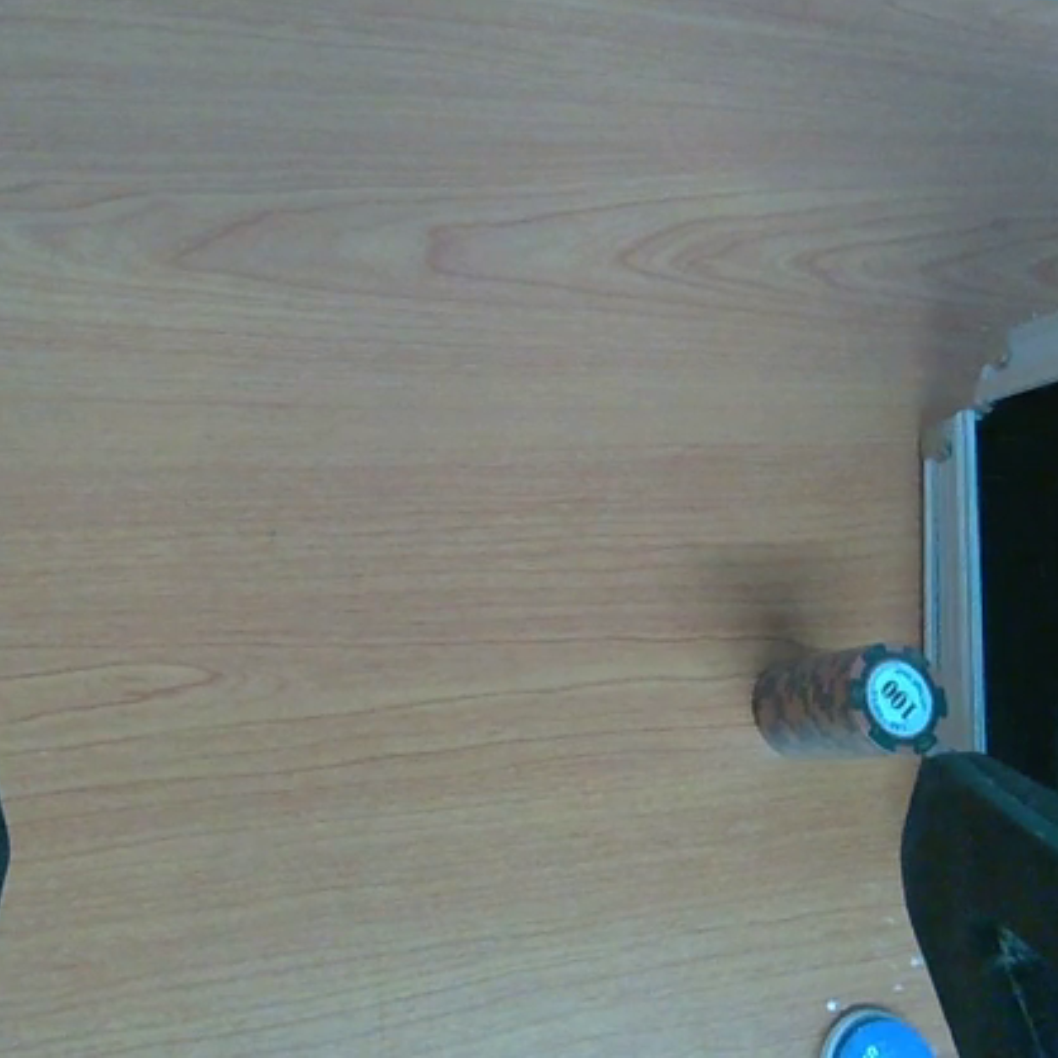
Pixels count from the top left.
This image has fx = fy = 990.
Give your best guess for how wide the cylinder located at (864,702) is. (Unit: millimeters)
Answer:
37
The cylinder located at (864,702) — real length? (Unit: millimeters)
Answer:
73
